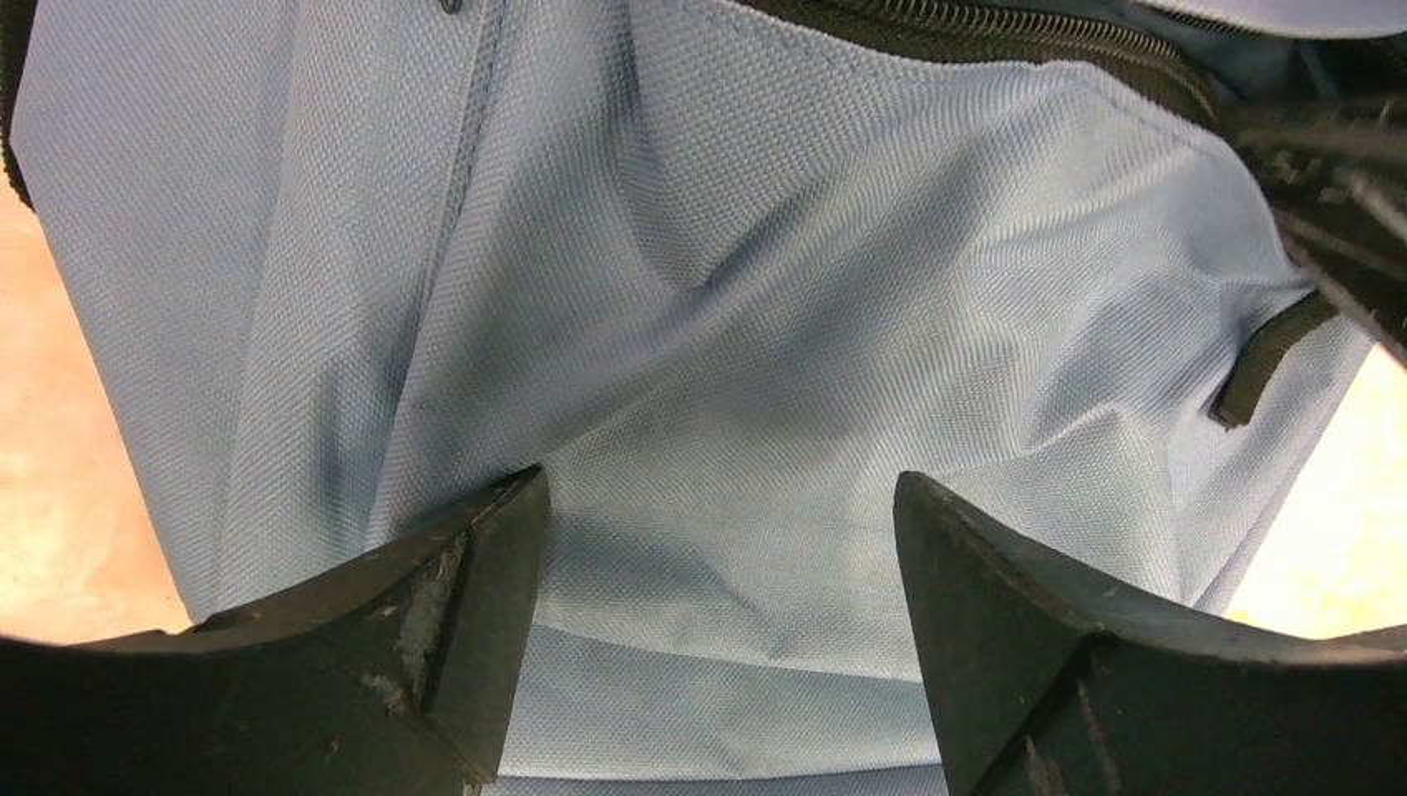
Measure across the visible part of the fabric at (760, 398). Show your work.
True size ≈ 28.8 cm
Edges: (111, 398), (1339, 398)
Apparent size = 1339 - 111 = 1228 px
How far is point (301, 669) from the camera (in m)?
0.06
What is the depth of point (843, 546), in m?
0.17
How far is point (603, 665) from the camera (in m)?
0.18
